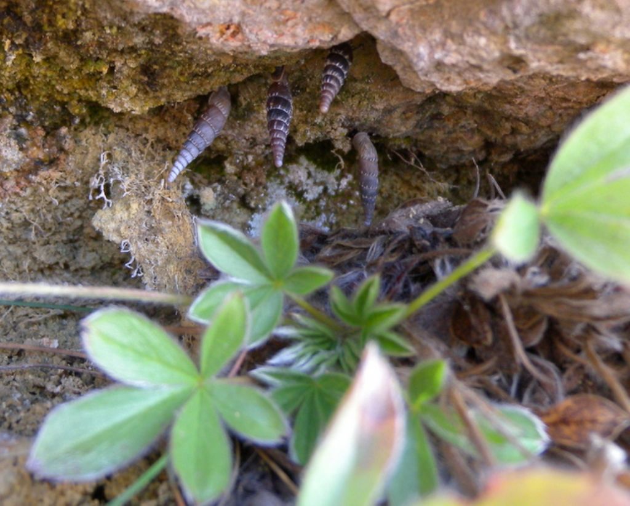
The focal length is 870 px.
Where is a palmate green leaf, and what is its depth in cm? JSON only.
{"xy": [102, 431], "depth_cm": 10.8}
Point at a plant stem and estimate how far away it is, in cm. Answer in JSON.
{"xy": [450, 279], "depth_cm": 10.9}
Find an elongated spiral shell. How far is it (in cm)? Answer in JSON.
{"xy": [279, 114], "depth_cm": 15.5}
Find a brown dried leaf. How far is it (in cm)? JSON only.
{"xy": [471, 321], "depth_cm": 12.3}
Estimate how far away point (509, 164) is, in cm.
18.4
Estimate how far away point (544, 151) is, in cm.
17.7
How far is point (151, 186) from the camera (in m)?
0.161
